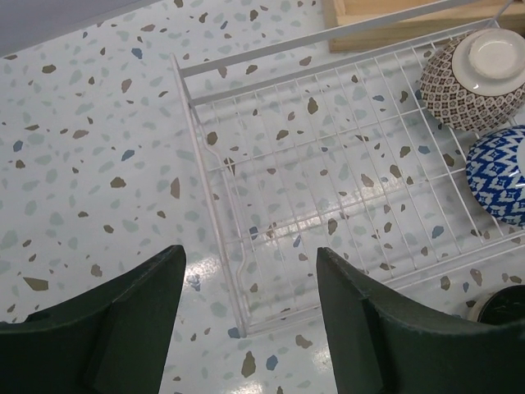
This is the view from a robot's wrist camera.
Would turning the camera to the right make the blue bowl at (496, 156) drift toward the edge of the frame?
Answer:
no
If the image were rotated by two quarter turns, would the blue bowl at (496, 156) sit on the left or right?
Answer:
left
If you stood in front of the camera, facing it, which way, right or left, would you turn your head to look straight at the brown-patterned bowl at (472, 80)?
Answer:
left
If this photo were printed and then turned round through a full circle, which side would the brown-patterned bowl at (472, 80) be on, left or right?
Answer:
right
